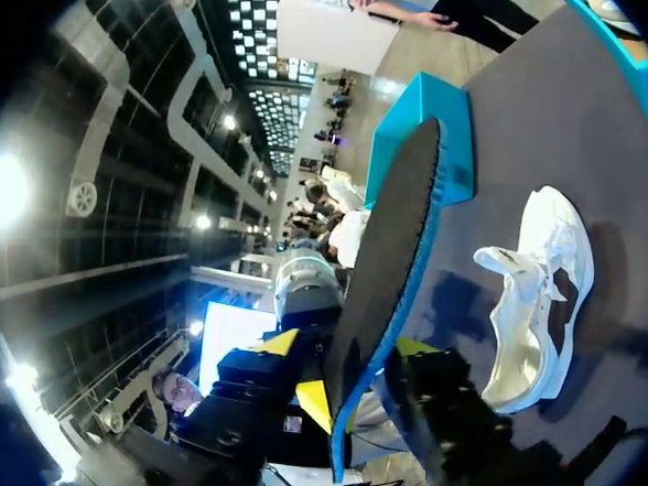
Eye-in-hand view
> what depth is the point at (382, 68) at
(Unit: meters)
4.00 meters
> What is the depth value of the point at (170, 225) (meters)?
5.19 meters
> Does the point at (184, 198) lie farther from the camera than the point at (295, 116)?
no
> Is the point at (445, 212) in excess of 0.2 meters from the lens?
yes
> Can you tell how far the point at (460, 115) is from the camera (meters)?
0.41 meters
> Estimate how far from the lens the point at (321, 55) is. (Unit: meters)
4.30 meters
